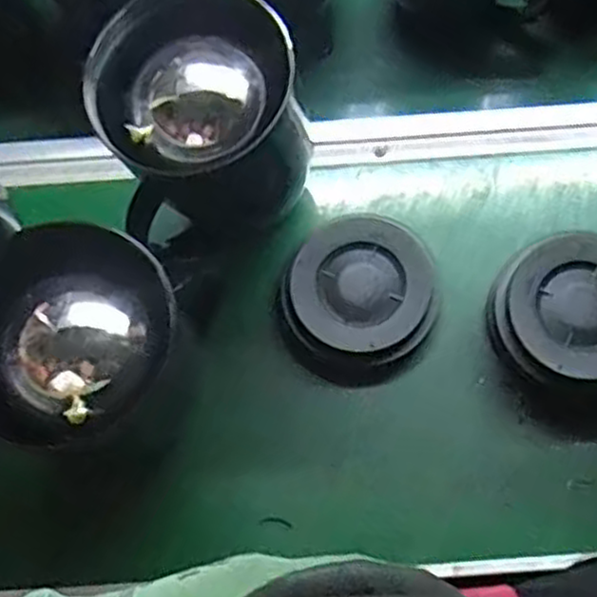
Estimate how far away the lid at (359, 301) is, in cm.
59.3
